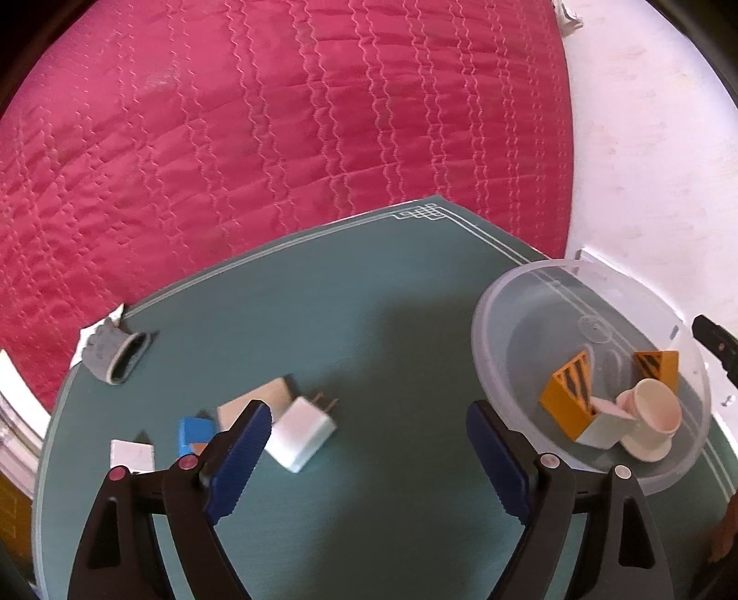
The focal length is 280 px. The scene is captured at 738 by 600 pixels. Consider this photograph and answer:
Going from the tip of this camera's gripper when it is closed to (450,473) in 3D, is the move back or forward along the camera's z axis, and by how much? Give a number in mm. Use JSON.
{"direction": "forward", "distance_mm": 19}

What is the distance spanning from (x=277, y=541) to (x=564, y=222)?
948 mm

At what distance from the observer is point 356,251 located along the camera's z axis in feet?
1.212

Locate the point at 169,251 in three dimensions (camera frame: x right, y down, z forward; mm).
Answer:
(-351, -125, 391)

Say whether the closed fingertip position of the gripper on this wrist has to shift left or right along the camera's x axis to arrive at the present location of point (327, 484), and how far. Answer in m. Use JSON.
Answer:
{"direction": "left", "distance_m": 0.027}

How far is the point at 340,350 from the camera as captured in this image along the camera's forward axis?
24.2cm

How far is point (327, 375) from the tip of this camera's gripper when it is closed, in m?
0.100

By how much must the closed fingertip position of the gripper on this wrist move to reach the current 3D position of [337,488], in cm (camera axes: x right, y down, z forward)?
(-2.0, 6.7, 2.3)

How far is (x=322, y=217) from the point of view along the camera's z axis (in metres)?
0.469

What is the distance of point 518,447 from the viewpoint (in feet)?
0.242

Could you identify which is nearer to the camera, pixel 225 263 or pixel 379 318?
pixel 379 318

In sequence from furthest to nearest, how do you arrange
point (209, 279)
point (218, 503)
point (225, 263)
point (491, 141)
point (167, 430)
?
point (491, 141)
point (225, 263)
point (209, 279)
point (167, 430)
point (218, 503)

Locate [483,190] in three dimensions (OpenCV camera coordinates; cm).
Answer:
(24.3, -28.8, 53.2)

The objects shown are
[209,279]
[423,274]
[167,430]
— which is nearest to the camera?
[167,430]

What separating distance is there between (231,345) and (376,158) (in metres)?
0.389

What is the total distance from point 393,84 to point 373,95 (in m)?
0.044

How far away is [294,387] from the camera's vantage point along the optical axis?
218 millimetres

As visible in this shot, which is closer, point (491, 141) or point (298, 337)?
point (298, 337)

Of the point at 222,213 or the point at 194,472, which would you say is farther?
the point at 222,213

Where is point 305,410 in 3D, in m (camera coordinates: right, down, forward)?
(-0.043, 0.056, 0.174)

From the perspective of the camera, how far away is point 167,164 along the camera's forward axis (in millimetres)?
314

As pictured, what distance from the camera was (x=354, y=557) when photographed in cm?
11.9

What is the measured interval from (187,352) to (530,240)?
0.782 m

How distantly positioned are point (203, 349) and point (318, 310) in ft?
0.453

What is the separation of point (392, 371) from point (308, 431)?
0.081 meters

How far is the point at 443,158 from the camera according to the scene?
47.2 centimetres

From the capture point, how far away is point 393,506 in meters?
0.141
